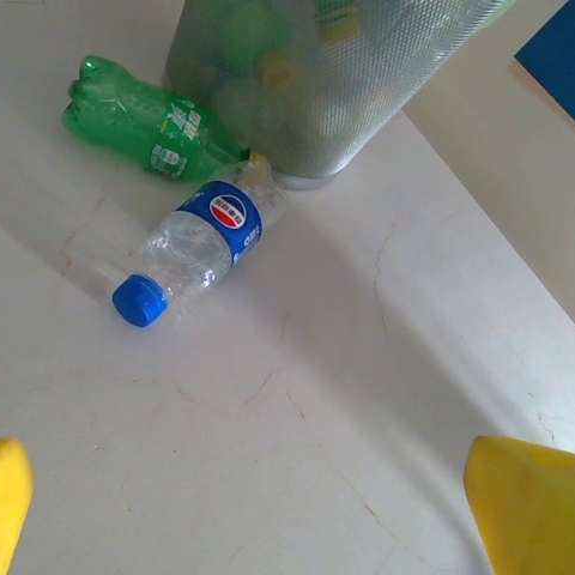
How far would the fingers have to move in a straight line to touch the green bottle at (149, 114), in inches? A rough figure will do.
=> 12 in
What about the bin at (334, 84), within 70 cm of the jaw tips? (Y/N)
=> Y
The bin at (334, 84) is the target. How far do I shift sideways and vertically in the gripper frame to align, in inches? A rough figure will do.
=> right: 3 in / up: 2 in
